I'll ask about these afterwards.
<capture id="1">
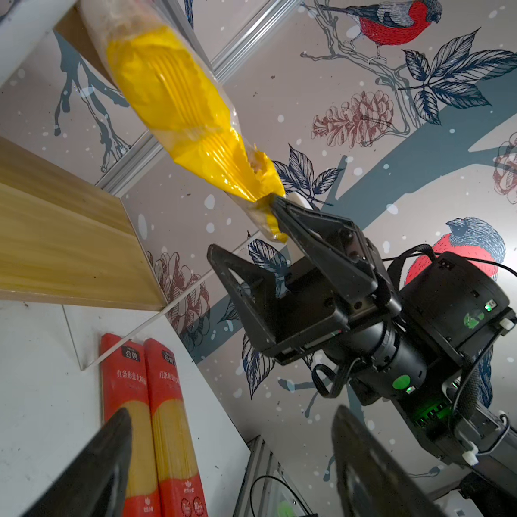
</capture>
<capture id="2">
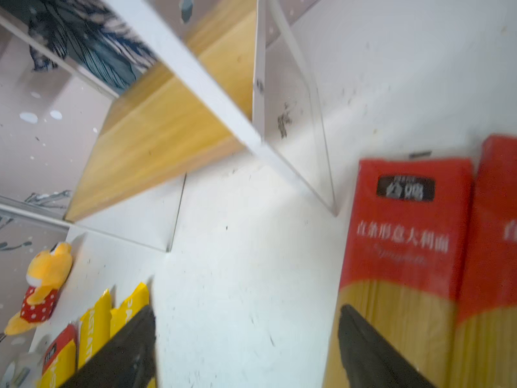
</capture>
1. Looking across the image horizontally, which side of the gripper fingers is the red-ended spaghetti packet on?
right
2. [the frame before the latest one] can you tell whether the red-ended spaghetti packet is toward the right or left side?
left
